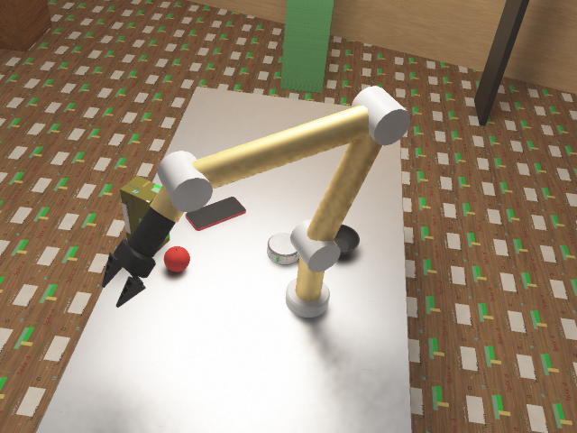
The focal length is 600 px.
- sensor-to-can near [281, 249] distance: 58 in
- the phone near [215, 213] distance to camera: 62 in
- z offset the surface at [61, 322] from the surface at [323, 145]: 41 in
- distance from camera to the surface at [381, 128]: 42 in
- the surface at [281, 152] depth from viewpoint: 42 in
- the surface at [342, 136] distance from lens: 43 in
- depth at the surface at [281, 136]: 42 in
- lens-to-surface at [141, 187] distance: 55 in
